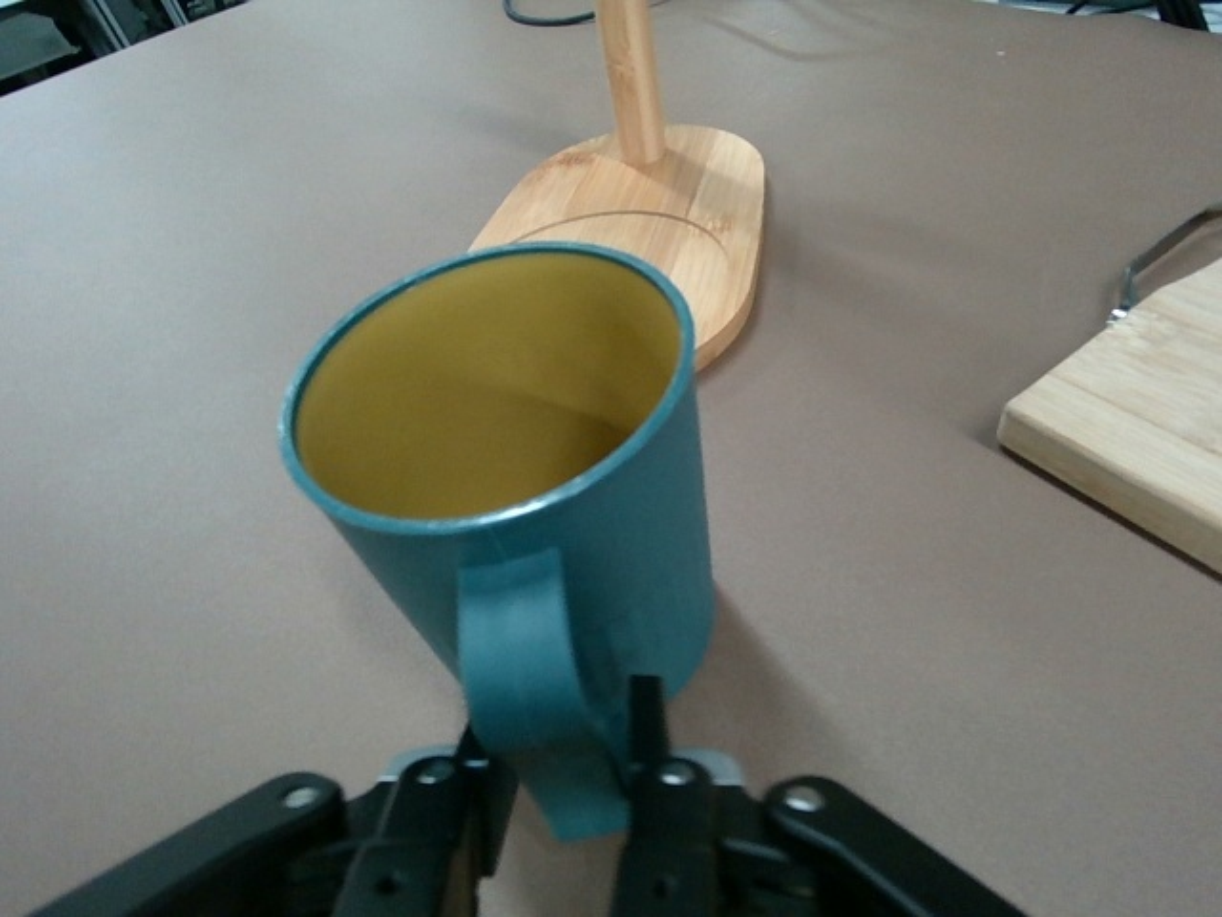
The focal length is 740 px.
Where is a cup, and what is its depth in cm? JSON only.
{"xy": [489, 428], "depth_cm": 19.1}
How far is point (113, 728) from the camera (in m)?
0.217
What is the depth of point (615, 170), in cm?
38.0
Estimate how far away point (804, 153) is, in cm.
38.2
